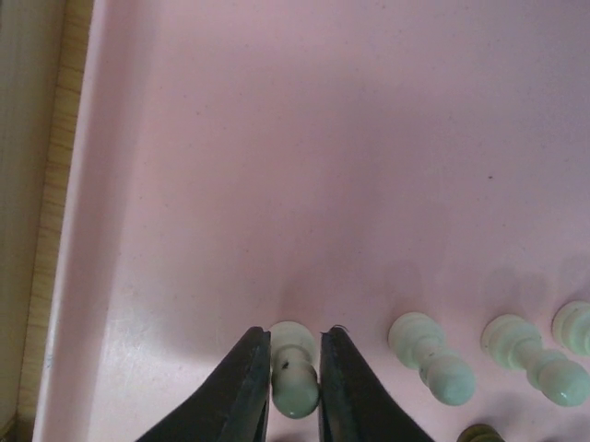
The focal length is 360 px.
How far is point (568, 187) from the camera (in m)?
0.107
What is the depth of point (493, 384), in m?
0.117
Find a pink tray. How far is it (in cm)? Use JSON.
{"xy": [323, 165], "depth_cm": 9.9}
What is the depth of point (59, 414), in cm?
9.7
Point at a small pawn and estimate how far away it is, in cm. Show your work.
Position in the image: (417, 340)
Edges: (396, 320), (471, 396)
Span in pixels = sqrt((471 - 396)**2 + (396 - 320)**2) = 107 px
Actual span ~ 2.9 cm
Distance from the camera = focal length * actual span / span in pixels = 360 * 2.9 / 107 = 9.8 cm
